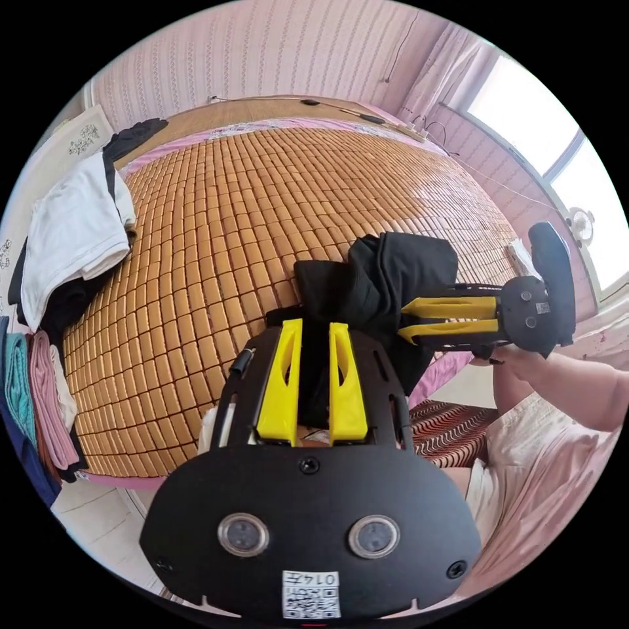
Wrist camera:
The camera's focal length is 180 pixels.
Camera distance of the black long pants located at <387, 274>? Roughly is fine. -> roughly 11 inches
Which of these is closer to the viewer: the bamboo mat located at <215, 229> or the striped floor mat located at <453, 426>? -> the bamboo mat
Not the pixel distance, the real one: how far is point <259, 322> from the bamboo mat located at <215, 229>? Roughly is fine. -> roughly 8 inches
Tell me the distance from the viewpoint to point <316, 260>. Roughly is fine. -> roughly 11 inches
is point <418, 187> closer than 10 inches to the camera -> nope
